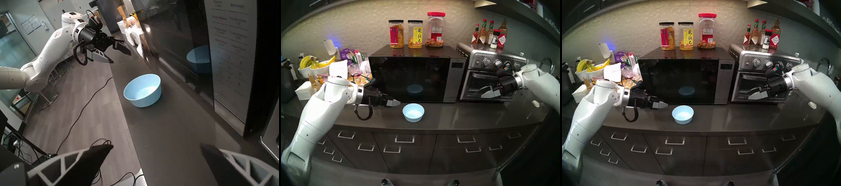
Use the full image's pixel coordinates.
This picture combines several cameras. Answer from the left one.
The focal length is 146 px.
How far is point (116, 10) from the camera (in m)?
1.163
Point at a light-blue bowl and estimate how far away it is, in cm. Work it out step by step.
Position in the image: (143, 89)
Opposite edges: (128, 100), (160, 80)
Size in pixels = √((160 - 128)² + (100 - 80)²) = 38 px
Physical size ≈ 11.7 cm
Distance from the camera = focal length × physical size / size in pixels = 146 × 11.7 / 38 = 45.0 cm
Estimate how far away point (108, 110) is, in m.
1.969
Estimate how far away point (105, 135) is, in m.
1.651
